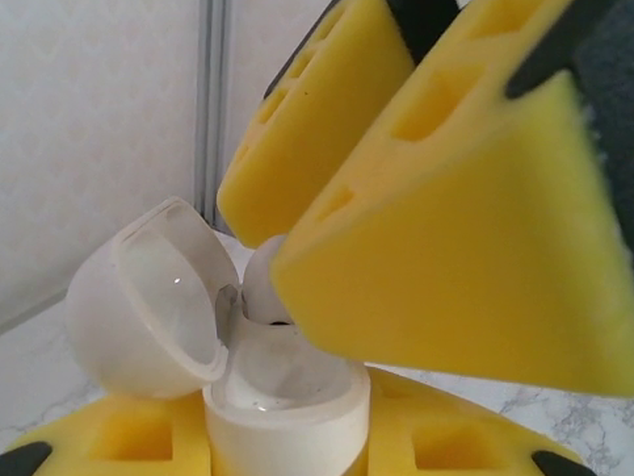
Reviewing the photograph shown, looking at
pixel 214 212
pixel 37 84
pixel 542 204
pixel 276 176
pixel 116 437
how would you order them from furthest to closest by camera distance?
pixel 214 212
pixel 37 84
pixel 276 176
pixel 116 437
pixel 542 204

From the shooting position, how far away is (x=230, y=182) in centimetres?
11.3

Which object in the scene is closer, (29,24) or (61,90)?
(29,24)

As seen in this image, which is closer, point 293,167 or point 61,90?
point 293,167

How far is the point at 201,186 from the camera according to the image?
0.88 meters

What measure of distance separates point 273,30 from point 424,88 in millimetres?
736

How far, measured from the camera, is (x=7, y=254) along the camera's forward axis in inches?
22.14

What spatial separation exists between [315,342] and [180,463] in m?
0.02

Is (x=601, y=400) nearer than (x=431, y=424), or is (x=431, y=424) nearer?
(x=431, y=424)

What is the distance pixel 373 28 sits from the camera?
0.374ft

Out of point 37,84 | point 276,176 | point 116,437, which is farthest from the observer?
point 37,84

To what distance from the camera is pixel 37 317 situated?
58.0 centimetres

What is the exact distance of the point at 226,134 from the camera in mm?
843

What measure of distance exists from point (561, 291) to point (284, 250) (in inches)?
1.21

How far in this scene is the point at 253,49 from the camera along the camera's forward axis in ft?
2.50

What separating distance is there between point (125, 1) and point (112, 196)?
24.9 cm

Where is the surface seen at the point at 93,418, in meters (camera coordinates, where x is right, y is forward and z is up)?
(-0.029, 0.065, -0.024)

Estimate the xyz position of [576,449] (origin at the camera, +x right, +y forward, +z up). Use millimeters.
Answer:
(262, 534, -213)

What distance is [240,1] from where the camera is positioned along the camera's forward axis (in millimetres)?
739

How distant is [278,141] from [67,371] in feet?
1.65

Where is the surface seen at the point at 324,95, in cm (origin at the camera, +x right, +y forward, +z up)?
(0.2, 11.3, 3.1)

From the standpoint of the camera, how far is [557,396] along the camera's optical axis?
59.8 centimetres

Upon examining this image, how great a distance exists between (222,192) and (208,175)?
2.551 ft
